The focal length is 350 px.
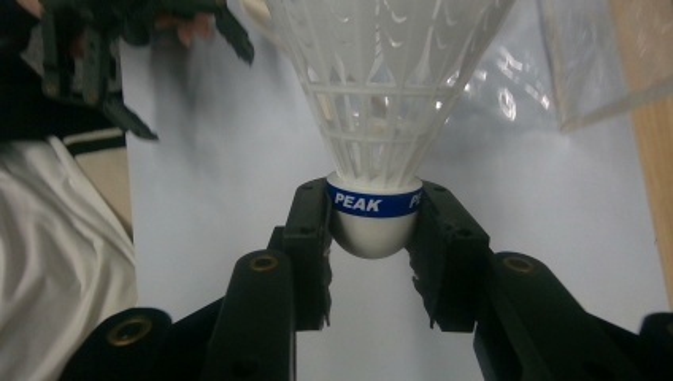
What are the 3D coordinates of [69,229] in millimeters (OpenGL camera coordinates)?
(-276, -41, -354)

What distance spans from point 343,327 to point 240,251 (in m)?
0.119

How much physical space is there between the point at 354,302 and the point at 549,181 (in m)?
0.226

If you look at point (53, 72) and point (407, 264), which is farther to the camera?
point (407, 264)

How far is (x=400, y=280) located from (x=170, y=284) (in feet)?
0.701

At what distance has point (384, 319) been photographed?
322 millimetres

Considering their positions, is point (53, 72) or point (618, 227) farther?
point (618, 227)

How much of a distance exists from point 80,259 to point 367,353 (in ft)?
0.990

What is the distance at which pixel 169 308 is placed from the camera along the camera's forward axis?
315mm

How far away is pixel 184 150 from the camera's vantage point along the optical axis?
0.327 m

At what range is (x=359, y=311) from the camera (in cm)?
32.1

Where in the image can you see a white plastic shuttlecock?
[381,96]

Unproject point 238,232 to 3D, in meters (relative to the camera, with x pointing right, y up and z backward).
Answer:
(-0.091, -0.040, -0.323)

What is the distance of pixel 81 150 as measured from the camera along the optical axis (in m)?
0.381

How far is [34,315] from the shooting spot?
0.319 meters

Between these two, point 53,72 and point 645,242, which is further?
point 645,242

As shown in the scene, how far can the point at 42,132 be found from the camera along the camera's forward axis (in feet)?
1.257

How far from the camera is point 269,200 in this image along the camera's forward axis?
0.326 meters
